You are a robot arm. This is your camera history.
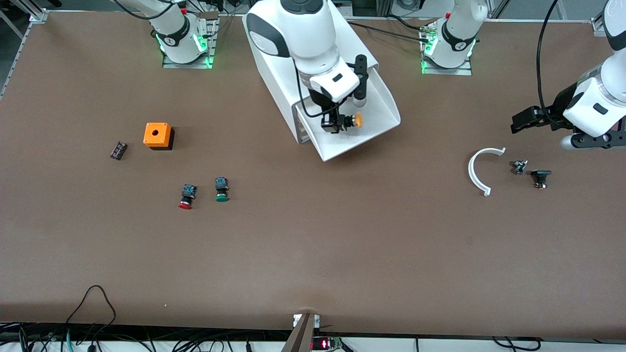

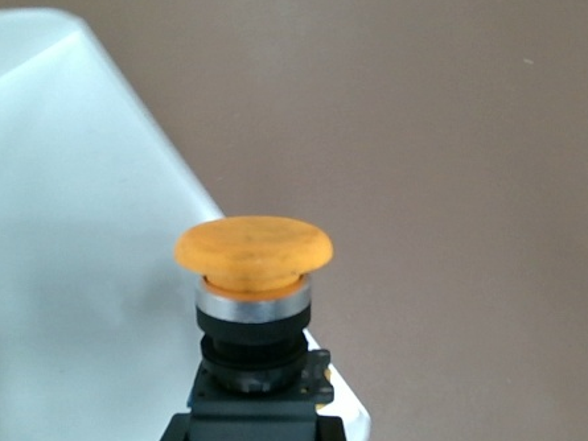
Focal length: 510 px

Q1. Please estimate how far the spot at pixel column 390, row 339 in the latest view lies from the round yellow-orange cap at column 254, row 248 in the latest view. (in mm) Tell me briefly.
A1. 377 millimeters or so.

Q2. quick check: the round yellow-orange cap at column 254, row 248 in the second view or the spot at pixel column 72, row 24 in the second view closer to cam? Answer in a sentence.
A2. That would be the round yellow-orange cap at column 254, row 248 in the second view.

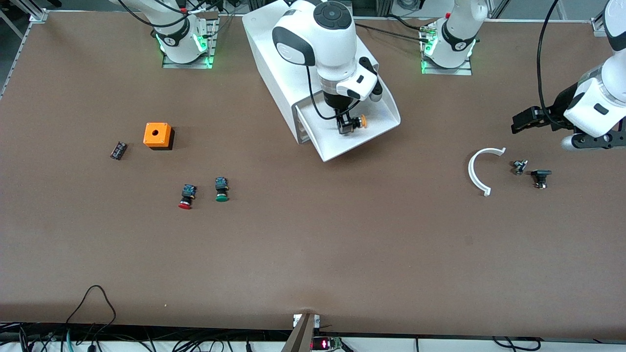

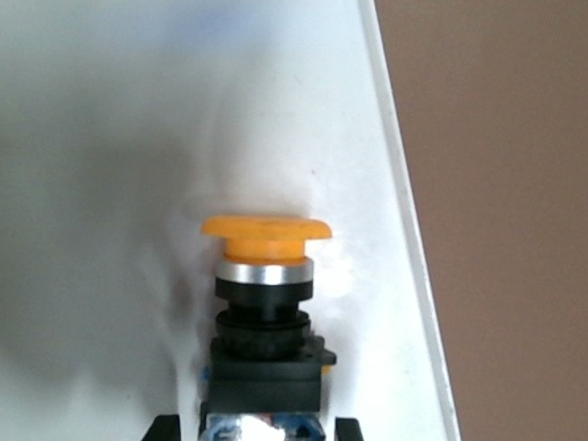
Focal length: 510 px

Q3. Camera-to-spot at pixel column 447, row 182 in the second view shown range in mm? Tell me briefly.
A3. Close to 504 millimeters.

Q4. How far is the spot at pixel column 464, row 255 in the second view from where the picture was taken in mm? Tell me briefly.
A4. Around 493 millimeters.

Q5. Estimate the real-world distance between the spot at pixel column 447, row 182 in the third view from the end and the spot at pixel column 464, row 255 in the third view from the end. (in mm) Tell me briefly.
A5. About 73 millimeters.

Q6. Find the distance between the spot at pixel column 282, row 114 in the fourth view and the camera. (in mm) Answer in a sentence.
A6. I'd estimate 184 millimeters.

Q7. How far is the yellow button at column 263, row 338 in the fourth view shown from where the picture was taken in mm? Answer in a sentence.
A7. It's 151 millimeters away.

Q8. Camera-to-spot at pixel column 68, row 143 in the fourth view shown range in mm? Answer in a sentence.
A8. It's about 174 millimeters away.

